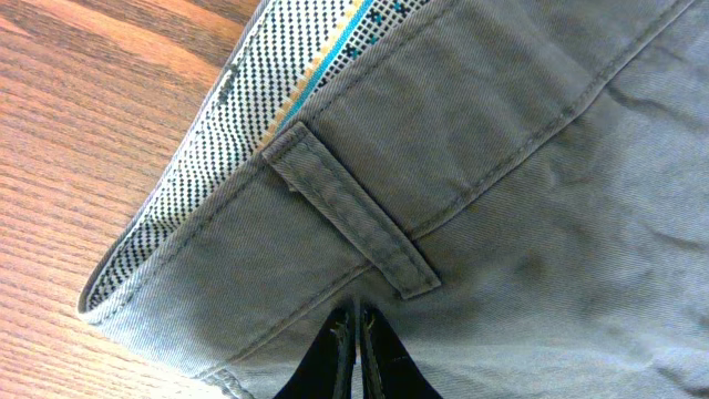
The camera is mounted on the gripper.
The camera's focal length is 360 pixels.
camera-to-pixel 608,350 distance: 0.12 m
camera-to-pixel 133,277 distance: 0.11 m
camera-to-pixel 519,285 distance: 0.11 m
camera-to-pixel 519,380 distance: 0.12 m
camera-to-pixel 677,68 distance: 0.10 m
